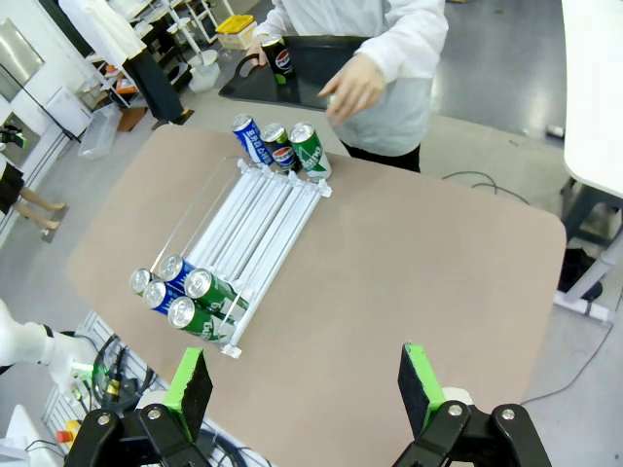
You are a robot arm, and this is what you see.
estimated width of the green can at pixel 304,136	5 centimeters
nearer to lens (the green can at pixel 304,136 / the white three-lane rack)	the green can
